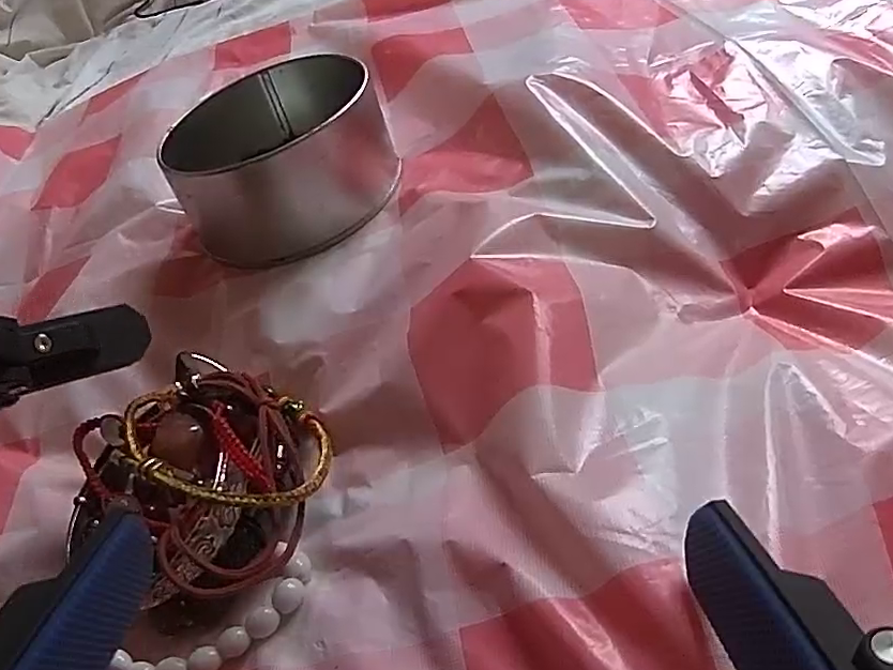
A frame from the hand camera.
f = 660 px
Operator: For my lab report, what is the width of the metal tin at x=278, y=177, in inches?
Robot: about 3.6 inches
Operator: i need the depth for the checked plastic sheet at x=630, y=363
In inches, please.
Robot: about 6.9 inches
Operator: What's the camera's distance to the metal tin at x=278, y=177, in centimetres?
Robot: about 24.1 centimetres
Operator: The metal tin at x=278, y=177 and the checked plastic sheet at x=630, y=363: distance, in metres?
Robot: about 0.146 metres
